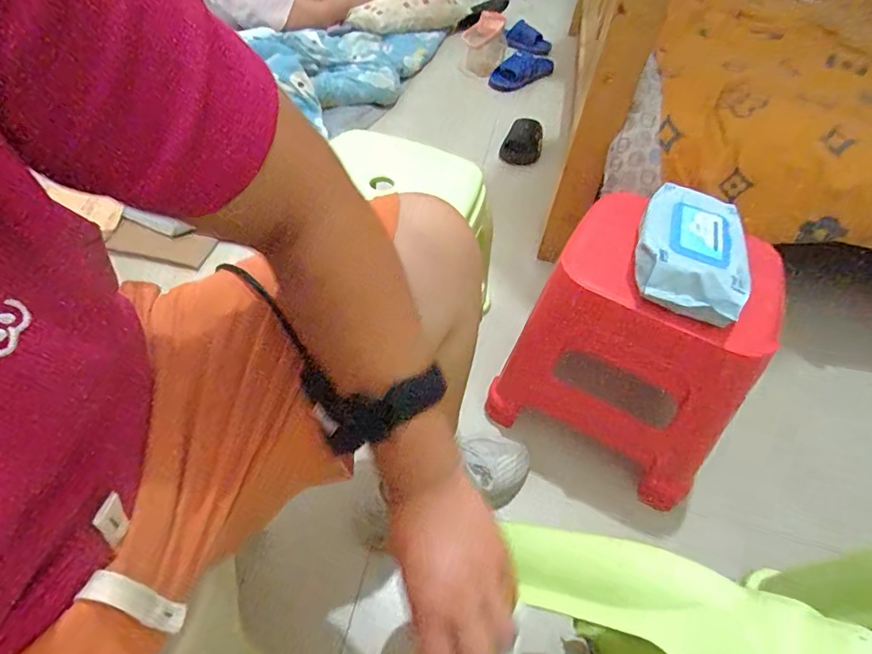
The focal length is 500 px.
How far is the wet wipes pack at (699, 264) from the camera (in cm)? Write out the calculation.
Edge pixels: (693, 189), (693, 319)
Actual size ≈ 15.4 cm
Size in pixels = 319 - 189 = 130 px
Depth = focal length * actual size / size in pixels = 500 * 15.4 / 130 = 59.2 cm
